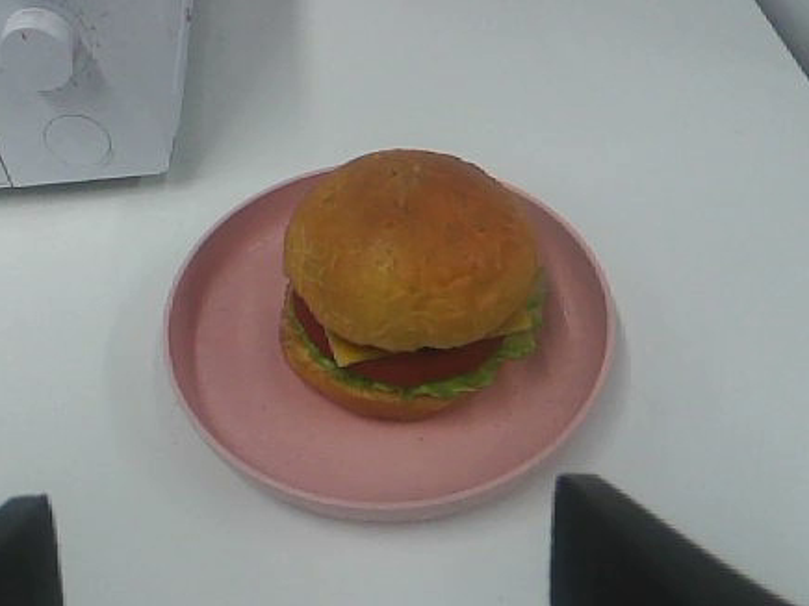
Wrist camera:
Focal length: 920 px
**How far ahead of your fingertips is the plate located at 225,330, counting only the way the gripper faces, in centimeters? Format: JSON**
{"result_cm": 32.5}

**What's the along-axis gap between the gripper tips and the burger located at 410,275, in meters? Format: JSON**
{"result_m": 0.236}

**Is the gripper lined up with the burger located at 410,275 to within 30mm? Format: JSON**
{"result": false}

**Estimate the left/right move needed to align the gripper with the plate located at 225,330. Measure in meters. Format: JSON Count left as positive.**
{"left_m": 0.025}

